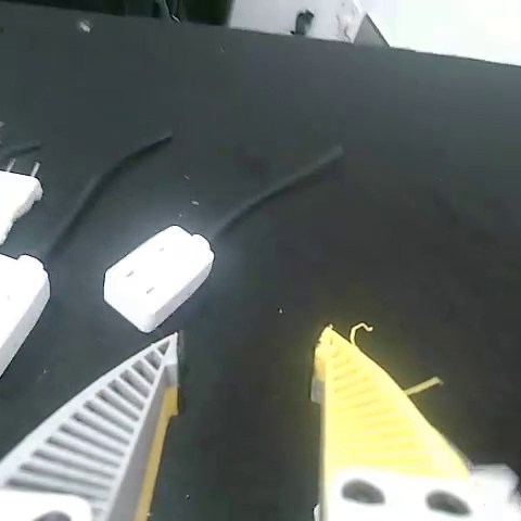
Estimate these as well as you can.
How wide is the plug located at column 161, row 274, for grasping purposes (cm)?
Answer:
3.3 cm
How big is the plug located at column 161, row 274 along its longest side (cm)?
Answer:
5.4 cm
